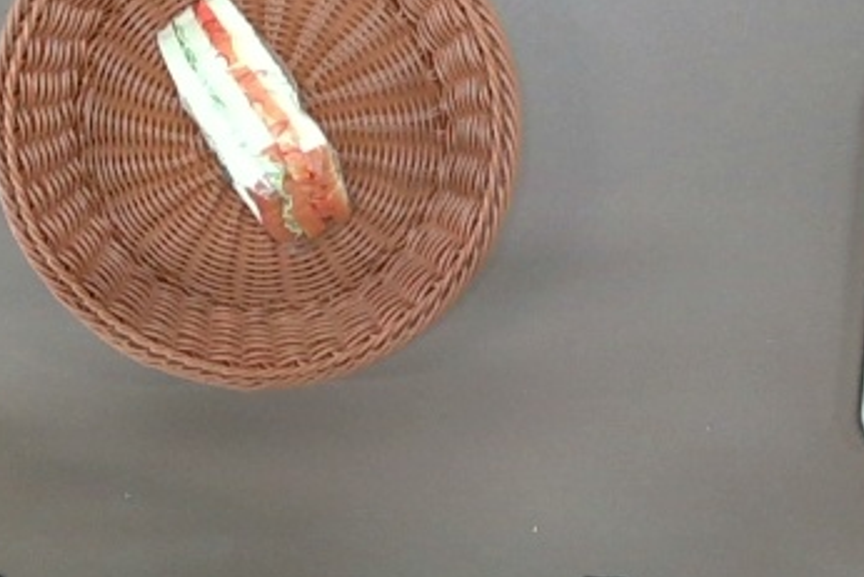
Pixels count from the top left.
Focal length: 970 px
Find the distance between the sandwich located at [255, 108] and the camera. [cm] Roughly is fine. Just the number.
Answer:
49
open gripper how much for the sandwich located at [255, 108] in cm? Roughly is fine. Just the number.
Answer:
5
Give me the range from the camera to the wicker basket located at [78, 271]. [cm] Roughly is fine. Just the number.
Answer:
56
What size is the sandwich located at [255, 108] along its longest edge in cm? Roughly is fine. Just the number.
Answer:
15
